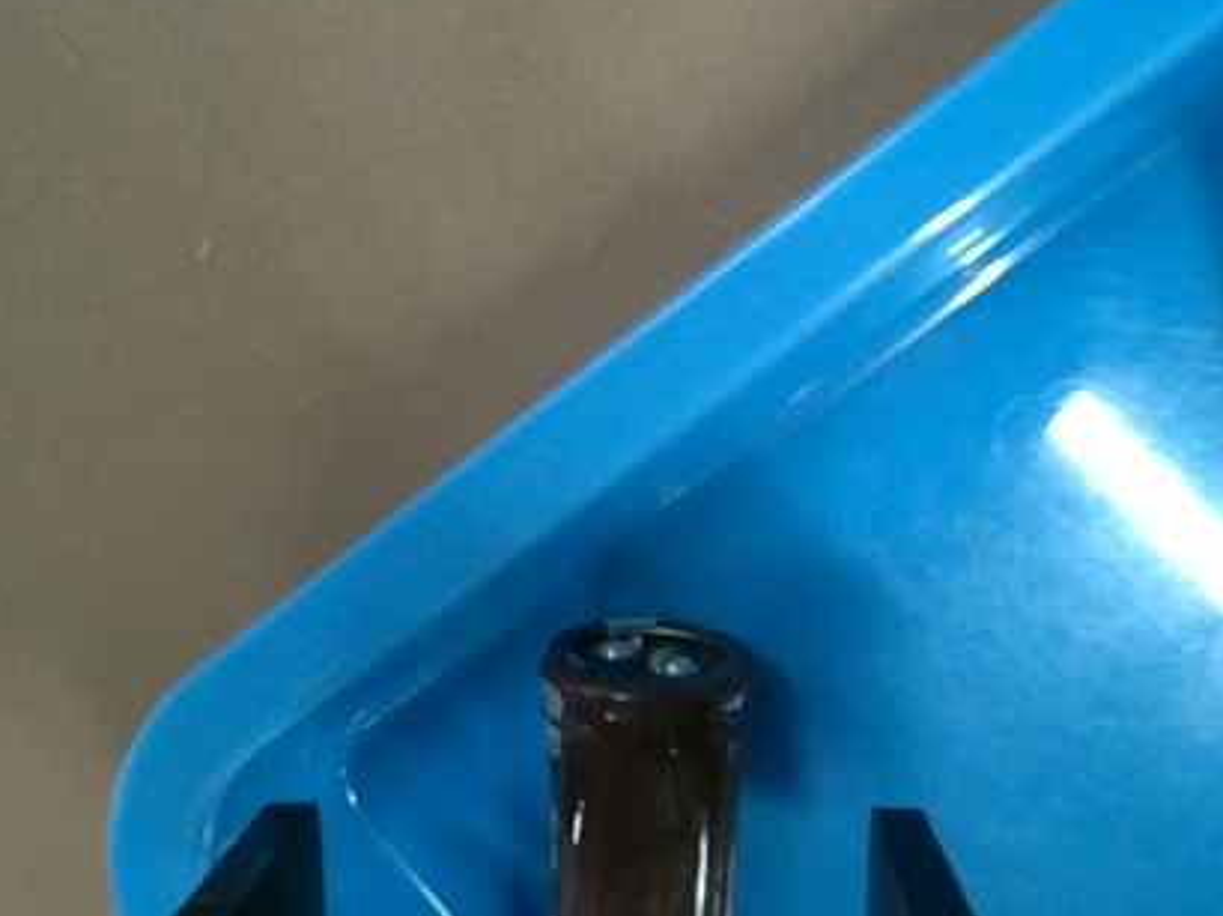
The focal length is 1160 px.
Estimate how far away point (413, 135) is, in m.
0.17
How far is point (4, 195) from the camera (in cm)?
17.0
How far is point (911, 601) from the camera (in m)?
0.17
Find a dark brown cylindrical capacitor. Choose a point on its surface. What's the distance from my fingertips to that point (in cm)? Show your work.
Where the fingertips would meet: pixel (593, 888), depth ≈ 16.4 cm
Dark brown cylindrical capacitor: pixel (639, 693), depth ≈ 14.2 cm
Ahead = object depth − fingertip depth = 14.2 − 16.4 = -2.2 cm
Right of the fingertips ≈ 0.7 cm
Down from the fingertips ≈ -3.2 cm
Straight-line distance = √(ahead² + right² + down²) = √((-2.2)² + 0.7² + (-3.2)²) = 3.9 cm
